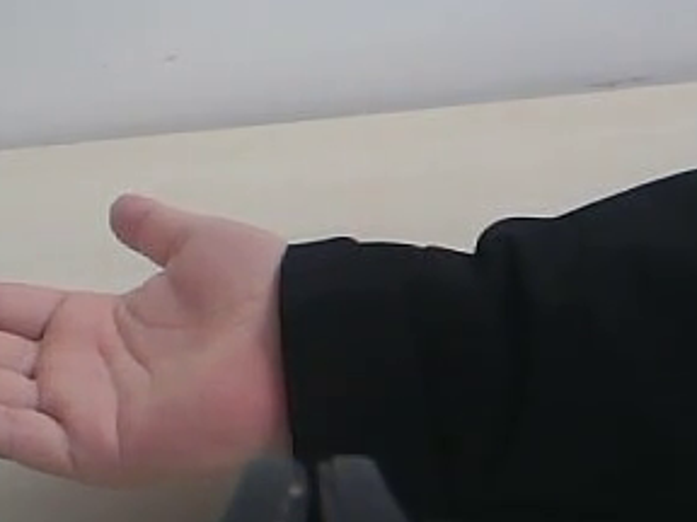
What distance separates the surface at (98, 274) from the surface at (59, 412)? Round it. about 0.23 m
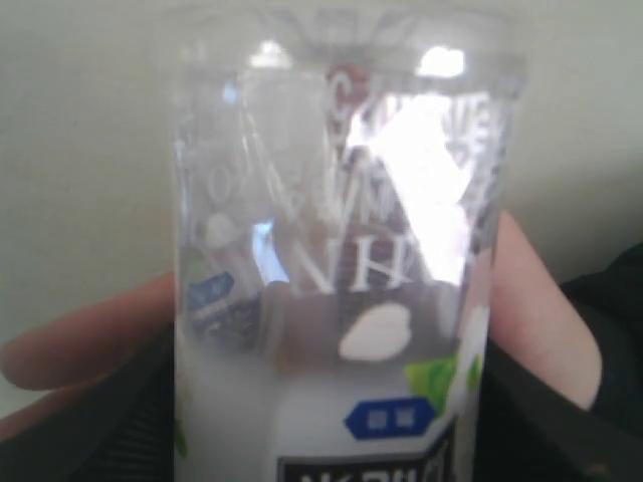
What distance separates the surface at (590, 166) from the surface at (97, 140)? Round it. about 0.20 m
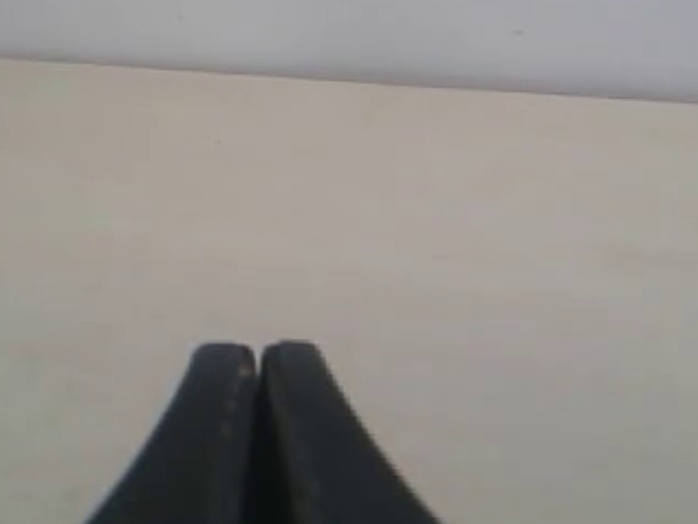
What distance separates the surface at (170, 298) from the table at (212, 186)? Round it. about 0.09 m
